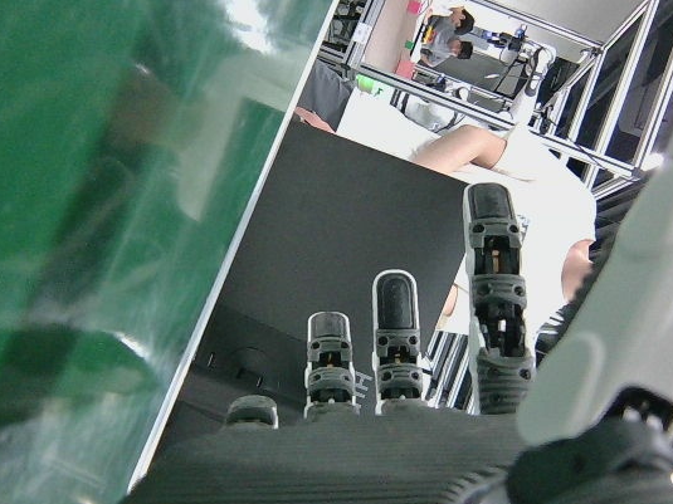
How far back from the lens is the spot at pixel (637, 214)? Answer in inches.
3 in.

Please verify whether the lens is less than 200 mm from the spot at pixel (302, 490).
Yes.

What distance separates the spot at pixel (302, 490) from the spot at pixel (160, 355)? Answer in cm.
13 cm.

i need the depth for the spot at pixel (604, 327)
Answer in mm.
71 mm.

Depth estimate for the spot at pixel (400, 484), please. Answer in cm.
7 cm.

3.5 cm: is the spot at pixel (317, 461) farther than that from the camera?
Yes.

